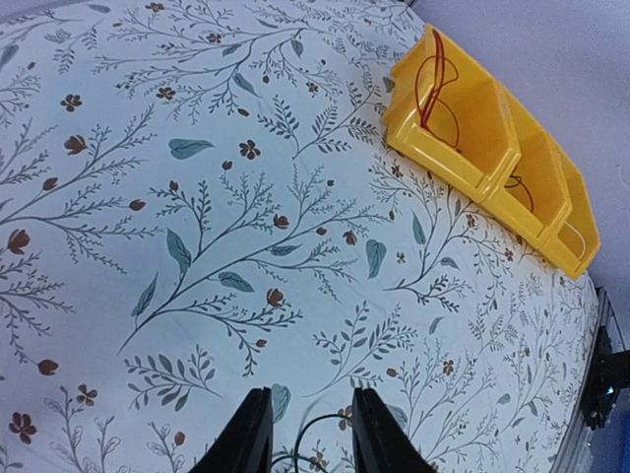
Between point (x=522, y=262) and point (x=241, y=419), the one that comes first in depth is point (x=241, y=419).
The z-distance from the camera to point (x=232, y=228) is 21.3 cm.
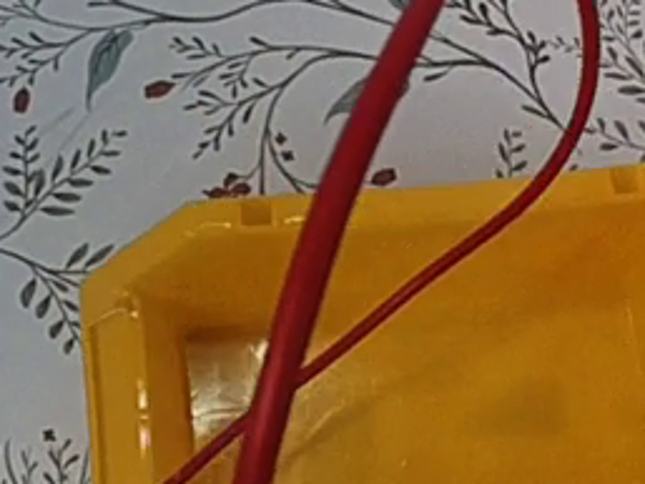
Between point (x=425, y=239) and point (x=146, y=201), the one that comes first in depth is point (x=425, y=239).
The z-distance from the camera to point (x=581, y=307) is 26.1 cm.
